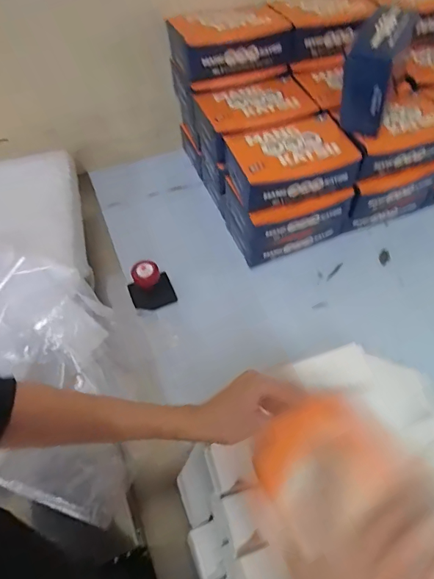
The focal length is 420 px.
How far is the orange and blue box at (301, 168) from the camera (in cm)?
62.2
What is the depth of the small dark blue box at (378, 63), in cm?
60.3
